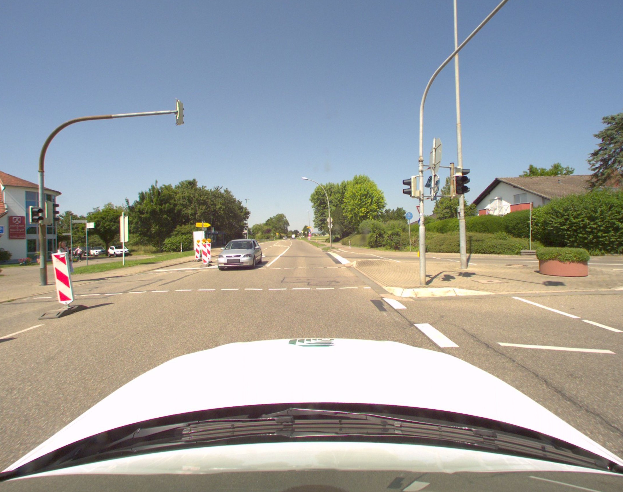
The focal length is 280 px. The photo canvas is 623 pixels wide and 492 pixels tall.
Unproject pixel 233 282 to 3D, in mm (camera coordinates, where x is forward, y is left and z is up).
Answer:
(9217, 2569, -1162)

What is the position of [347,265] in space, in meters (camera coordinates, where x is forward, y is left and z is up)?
(14.26, -1.80, -0.93)

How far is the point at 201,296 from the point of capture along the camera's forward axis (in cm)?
704

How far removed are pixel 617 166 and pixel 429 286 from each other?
1736 cm

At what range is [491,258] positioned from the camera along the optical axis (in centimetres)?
1524

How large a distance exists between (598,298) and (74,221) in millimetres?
27672

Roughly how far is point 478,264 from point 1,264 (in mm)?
40452

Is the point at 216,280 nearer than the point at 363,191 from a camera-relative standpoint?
Yes

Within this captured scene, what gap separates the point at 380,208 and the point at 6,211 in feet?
168

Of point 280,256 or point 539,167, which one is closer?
point 280,256

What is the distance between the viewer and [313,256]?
66.0ft

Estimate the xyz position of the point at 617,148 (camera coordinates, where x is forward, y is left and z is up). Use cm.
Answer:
(1575, -1720, 542)

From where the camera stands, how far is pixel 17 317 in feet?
18.9

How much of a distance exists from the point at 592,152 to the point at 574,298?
17.9 meters

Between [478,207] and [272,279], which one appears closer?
[272,279]

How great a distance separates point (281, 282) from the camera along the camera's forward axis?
357 inches

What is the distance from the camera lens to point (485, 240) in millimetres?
18152

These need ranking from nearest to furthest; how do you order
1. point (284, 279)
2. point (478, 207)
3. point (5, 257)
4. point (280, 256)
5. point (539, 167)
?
point (284, 279)
point (280, 256)
point (5, 257)
point (478, 207)
point (539, 167)

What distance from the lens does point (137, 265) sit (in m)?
17.5

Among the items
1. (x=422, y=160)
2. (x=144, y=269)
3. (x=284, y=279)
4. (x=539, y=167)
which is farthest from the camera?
(x=539, y=167)

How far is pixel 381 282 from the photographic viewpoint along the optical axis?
8.74 m

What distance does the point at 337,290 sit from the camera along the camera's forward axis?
7688mm

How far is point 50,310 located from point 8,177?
38.2m
